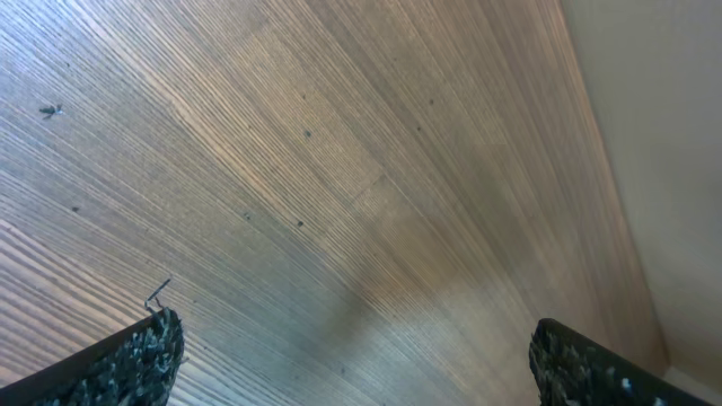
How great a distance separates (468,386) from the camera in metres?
0.513

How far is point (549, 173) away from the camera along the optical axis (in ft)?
1.555

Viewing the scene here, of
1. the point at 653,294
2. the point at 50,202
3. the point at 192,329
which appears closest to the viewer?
the point at 50,202

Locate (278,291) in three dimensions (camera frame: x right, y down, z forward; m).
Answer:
(-0.077, 0.081, 0.338)

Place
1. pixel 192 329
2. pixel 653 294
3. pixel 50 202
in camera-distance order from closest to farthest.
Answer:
pixel 50 202
pixel 192 329
pixel 653 294

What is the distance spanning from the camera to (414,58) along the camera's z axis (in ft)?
1.119

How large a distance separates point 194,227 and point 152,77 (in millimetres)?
114

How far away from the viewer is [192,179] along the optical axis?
0.280m

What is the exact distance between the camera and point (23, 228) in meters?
0.240

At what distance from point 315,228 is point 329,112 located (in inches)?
4.15

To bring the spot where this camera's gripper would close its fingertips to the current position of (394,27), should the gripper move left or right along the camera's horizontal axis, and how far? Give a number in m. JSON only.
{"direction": "right", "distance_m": 0.030}

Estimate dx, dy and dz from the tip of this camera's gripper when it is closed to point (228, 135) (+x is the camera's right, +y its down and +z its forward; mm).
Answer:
(-103, -87, 189)

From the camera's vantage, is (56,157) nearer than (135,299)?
Yes

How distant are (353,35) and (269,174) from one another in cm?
13.7

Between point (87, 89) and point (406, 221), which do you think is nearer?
point (87, 89)

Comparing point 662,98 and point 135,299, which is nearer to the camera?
point 135,299

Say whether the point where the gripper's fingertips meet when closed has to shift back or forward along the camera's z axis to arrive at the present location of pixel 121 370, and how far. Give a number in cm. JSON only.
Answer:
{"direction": "back", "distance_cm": 2.4}

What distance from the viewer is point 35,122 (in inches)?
9.02

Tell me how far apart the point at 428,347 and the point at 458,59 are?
33.5 centimetres

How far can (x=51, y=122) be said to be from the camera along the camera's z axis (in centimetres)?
23.3

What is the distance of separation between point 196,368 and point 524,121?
0.428 meters

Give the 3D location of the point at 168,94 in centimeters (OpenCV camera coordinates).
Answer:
(-13.7, -7.8, 25.9)

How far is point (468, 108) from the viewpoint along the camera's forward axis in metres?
0.386

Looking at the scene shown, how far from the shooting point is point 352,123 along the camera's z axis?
1.080 feet

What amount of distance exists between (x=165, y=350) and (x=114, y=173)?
0.715ft

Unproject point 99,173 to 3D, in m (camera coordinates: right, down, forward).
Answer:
(-0.182, -0.022, 0.251)

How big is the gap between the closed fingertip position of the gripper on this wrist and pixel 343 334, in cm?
30.9
